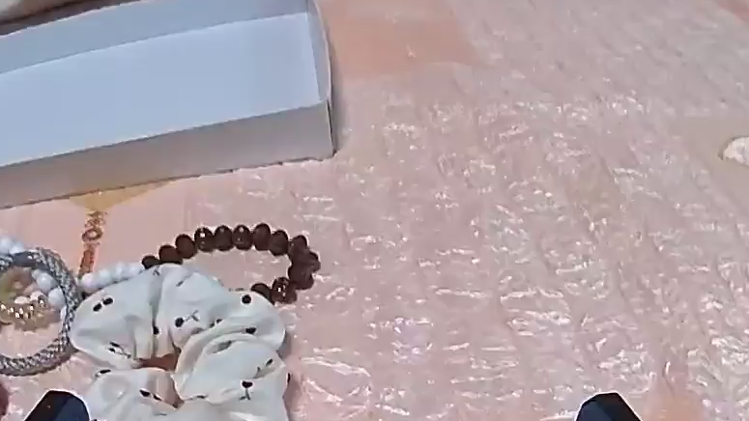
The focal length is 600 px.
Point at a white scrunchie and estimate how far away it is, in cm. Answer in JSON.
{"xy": [207, 415], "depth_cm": 17.2}
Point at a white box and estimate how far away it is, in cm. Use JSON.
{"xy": [207, 79], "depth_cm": 39.1}
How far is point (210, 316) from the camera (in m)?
0.20
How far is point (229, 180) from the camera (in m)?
0.31
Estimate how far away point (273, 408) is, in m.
0.19
